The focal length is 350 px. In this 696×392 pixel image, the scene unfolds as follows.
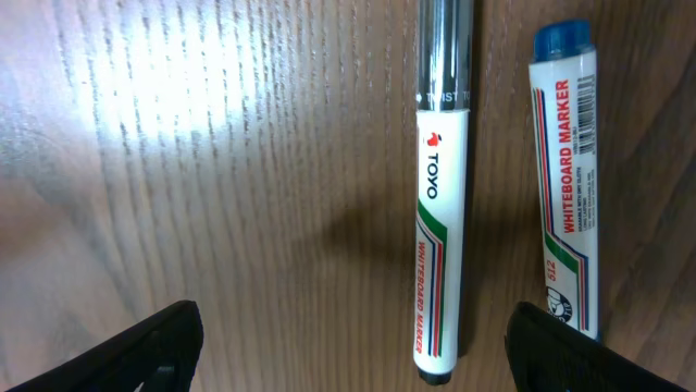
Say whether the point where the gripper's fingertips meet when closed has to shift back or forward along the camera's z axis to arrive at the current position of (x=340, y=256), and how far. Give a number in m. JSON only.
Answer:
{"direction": "forward", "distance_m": 0.037}

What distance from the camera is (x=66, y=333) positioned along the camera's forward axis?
0.159m

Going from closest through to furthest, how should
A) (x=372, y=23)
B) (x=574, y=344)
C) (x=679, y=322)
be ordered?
(x=574, y=344), (x=372, y=23), (x=679, y=322)

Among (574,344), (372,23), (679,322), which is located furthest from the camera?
(679,322)

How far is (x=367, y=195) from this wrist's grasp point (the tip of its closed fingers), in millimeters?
45

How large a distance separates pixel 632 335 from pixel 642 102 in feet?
0.286

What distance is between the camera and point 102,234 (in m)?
0.139

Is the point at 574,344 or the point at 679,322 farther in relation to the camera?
the point at 679,322

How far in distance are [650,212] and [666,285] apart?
0.099ft

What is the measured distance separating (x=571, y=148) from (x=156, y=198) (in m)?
0.139

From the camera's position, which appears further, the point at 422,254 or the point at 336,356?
the point at 336,356

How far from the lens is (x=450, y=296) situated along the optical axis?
4.63 inches

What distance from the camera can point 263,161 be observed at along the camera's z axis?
123 mm

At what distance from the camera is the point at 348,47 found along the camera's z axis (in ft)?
0.353

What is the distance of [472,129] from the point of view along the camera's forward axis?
0.367ft

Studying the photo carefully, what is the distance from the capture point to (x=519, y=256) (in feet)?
0.410

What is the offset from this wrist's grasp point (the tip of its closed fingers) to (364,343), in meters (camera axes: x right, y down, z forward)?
(0.007, 0.026, 0.050)

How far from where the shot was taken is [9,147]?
130mm

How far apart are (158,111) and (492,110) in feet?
0.362

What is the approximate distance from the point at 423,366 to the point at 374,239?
5.0 centimetres

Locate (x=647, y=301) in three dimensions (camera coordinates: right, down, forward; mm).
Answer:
(107, 38, 126)

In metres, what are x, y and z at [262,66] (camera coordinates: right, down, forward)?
(-0.028, -0.041, 0.112)

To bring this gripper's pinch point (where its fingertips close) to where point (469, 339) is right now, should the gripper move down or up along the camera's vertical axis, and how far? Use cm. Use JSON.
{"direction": "down", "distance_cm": 2.3}

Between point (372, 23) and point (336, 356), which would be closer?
point (372, 23)

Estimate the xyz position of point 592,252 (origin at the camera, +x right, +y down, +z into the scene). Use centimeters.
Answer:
(7.4, 1.7, 10.8)

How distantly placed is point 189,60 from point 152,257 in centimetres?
7.8

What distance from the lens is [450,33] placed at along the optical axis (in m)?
0.095
